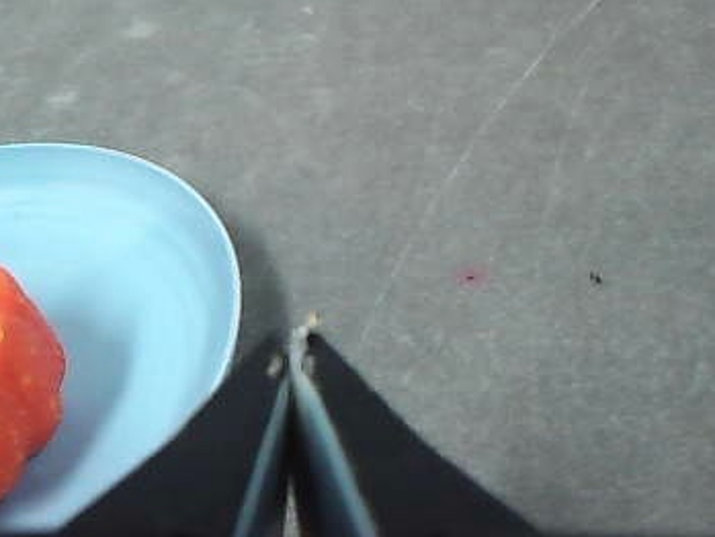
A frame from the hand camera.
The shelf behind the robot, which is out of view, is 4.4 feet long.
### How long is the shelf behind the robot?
The shelf is 4.4 feet long.

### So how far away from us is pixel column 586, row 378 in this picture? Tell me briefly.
Looks like 10.3 inches.

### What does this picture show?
It shows a dark gripper above a grey surface, next to a light blue plate with a red-orange object on it.

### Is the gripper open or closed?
It looks closed.

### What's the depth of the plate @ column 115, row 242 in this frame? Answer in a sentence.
That's 12.5 inches.

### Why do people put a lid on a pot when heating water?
A lid keeps heat in, so the water boils sooner.

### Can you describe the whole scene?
A light blue plate sits at the left on a grey surface, with part of a red-orange object on it. Dark gripper fingers reach in from the bottom of the view. The rest of the surface is mostly bare, with a faint pale line, a small reddish spot and a small black mark.

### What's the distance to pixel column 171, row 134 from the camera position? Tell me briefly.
14.8 inches or so.

